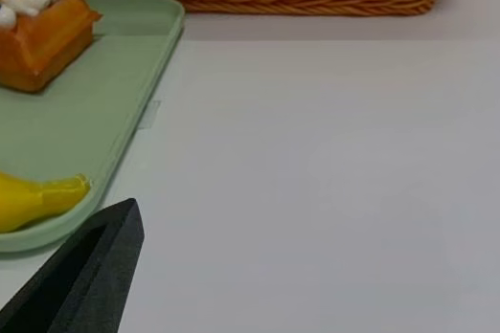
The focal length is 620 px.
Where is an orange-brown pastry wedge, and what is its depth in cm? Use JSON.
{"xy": [24, 53], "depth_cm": 35.0}
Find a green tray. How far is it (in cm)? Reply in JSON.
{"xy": [54, 134], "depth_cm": 33.6}
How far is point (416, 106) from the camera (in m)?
0.359
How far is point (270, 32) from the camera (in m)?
0.436
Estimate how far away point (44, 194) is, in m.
0.271
